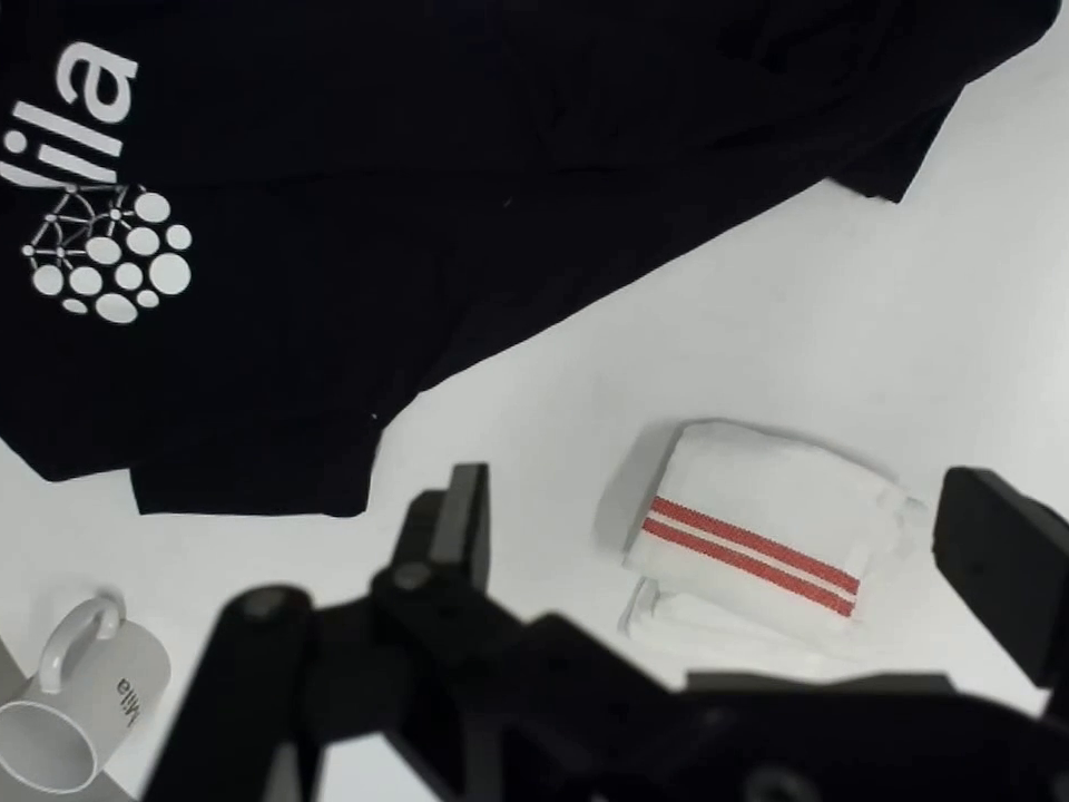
1. Judging by the image, how wide do you think the towel located at column 781, row 532 is in centimeters? Round it. Leave out the unit.
18
